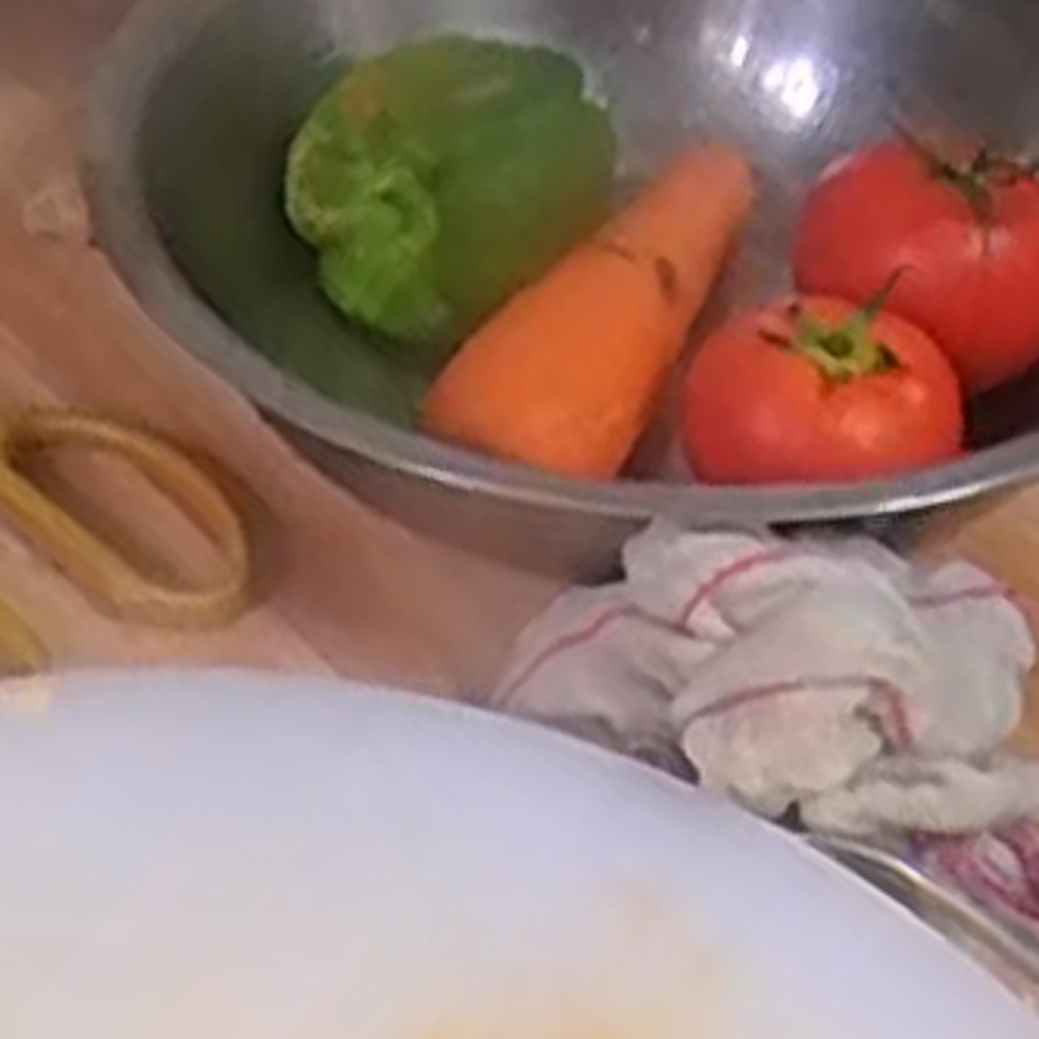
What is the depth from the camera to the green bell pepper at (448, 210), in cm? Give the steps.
Opposite edges: (283, 187), (611, 187)
Real size parallel to the image plane: about 9.4 cm
Size in pixels = 611 - 283 = 328 px
Focal length: about 2040 px
Depth = focal length * real size / size in pixels = 2040 * 9.4 / 328 = 58.5 cm
